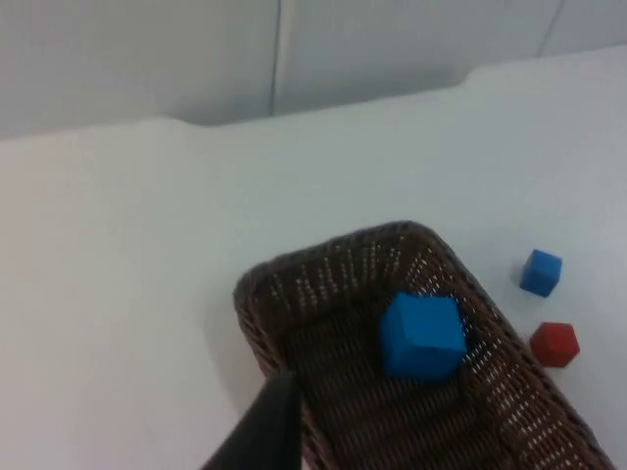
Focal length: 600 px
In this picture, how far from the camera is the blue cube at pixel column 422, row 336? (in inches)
About 18.1 inches.
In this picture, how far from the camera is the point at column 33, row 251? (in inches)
About 21.4 inches.
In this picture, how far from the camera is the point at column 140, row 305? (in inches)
About 20.6 inches.
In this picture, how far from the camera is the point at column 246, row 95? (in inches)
About 27.7 inches.
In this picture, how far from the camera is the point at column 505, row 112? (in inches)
About 30.4 inches.
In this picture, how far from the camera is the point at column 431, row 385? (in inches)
About 19.6 inches.
